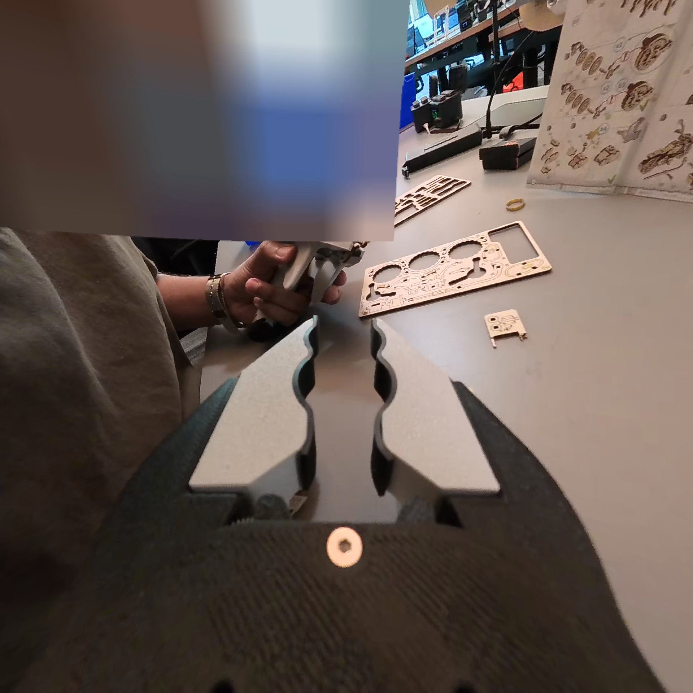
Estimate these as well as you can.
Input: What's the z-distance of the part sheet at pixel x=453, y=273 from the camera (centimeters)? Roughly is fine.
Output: 28 cm.
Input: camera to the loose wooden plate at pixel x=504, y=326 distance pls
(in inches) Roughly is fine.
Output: 8 in.
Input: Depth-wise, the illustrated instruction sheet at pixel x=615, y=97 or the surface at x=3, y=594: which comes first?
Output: The surface at x=3, y=594.
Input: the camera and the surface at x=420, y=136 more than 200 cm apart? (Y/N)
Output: N.
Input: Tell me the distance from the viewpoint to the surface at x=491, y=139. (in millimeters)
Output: 490 mm.
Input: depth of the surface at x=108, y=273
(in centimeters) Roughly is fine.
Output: 23 cm.
